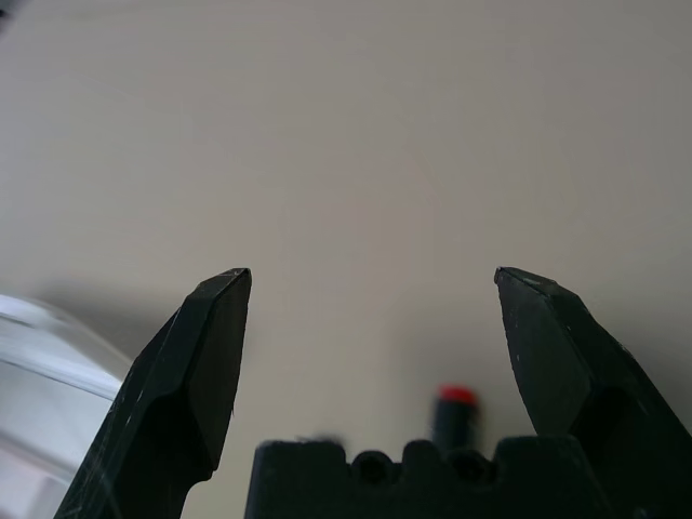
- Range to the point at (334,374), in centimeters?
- approx. 21.4 cm
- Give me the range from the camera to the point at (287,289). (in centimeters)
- approx. 24.8 cm
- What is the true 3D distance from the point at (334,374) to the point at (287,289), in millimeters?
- approx. 60 mm
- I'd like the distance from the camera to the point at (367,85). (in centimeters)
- approx. 30.1 cm
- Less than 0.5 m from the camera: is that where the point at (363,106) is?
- yes
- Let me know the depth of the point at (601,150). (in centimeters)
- approx. 21.5 cm
